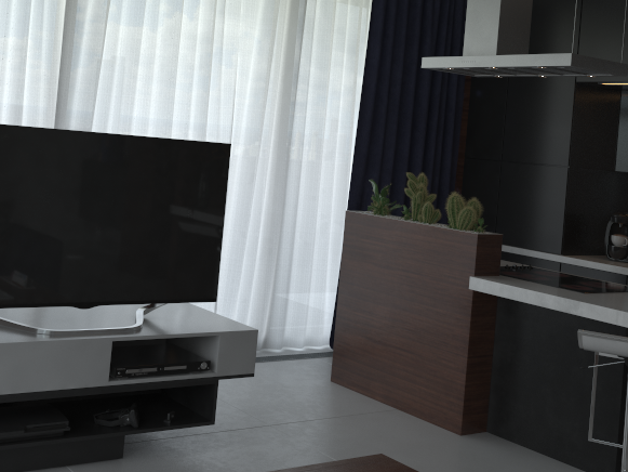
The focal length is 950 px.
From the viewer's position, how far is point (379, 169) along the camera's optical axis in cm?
639

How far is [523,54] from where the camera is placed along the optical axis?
467cm

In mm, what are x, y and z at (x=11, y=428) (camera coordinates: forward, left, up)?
(3642, 1112, -697)

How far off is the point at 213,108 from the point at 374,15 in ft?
4.44

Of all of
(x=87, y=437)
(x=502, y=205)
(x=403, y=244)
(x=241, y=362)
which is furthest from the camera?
(x=502, y=205)

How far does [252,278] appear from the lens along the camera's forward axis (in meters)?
5.98

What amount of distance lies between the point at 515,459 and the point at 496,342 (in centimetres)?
58

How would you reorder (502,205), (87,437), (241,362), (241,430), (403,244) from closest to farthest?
(87,437), (241,362), (241,430), (403,244), (502,205)

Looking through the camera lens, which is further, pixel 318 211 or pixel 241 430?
pixel 318 211

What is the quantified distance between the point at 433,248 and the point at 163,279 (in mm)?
1447

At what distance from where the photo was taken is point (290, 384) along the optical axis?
5.38 m

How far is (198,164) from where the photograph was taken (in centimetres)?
416

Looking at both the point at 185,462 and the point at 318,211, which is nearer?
the point at 185,462

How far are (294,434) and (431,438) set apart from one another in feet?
2.15

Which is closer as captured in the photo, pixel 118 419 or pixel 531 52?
pixel 118 419

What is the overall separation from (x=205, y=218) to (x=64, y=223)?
0.64 meters

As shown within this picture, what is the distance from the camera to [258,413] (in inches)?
188

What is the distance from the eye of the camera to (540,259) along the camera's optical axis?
6245 mm

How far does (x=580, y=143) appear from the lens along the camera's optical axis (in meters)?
6.10

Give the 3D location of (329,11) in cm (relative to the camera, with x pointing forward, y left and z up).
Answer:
(604, -10, 144)

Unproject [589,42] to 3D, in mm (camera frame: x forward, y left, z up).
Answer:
(5911, -1742, 1213)

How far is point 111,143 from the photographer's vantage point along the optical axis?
3907mm

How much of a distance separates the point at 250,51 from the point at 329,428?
7.72 feet
